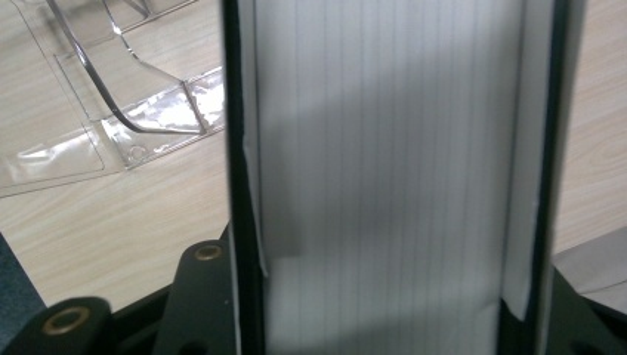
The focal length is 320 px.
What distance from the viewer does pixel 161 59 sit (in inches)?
10.18

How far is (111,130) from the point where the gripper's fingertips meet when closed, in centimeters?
23.8

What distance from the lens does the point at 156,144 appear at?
0.268 m

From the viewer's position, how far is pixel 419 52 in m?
0.053

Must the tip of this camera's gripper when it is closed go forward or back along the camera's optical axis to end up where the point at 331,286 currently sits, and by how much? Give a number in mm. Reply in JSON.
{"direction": "back", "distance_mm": 54}

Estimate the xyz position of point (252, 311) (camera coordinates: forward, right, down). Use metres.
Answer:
(0.060, -0.012, 0.025)

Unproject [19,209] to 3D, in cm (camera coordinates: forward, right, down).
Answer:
(27.0, -24.9, 2.7)

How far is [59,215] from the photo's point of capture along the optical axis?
0.273m

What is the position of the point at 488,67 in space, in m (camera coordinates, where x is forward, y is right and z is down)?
(0.054, 0.029, -0.019)

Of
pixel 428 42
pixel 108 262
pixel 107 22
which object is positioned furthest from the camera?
pixel 108 262

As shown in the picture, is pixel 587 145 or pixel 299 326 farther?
pixel 587 145

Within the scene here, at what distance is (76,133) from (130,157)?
1.85 inches

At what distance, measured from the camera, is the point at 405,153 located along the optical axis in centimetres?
5.6

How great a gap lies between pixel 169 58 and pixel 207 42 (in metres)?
0.034

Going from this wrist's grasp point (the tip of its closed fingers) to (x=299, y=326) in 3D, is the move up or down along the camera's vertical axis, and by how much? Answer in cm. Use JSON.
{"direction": "down", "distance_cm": 2.1}

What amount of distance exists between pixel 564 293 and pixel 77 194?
32.5cm

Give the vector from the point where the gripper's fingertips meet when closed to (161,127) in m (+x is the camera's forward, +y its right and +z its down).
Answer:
(0.153, -0.136, -0.049)

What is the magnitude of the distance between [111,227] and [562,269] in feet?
1.599

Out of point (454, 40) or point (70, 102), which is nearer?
point (454, 40)

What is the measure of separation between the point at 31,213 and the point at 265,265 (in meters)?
0.314

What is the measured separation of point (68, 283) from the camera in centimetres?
28.2

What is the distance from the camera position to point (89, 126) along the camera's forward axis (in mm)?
263

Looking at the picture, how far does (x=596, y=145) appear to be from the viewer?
0.287m

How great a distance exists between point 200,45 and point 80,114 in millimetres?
114

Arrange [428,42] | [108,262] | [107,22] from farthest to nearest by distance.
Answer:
[108,262] > [107,22] > [428,42]

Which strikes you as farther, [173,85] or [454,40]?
[173,85]

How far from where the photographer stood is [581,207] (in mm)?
295
